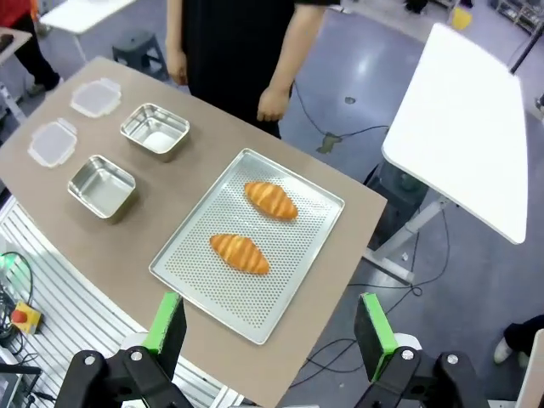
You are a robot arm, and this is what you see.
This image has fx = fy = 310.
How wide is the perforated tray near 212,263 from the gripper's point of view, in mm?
Just about 309 mm.
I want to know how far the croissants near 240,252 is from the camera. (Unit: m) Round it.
Maybe 0.65 m.
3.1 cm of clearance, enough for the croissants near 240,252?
No
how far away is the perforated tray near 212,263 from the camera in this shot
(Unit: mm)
681 mm.
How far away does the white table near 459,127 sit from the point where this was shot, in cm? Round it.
Close to 96 cm.
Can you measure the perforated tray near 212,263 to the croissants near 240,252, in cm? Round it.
Around 8 cm.
